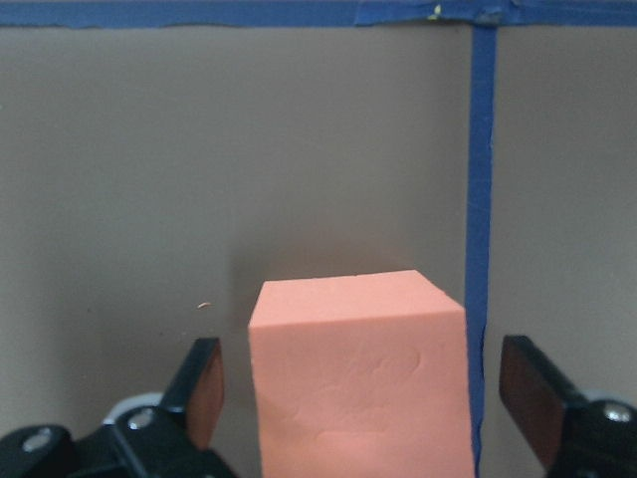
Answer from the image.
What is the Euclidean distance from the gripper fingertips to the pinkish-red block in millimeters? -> 31 mm.
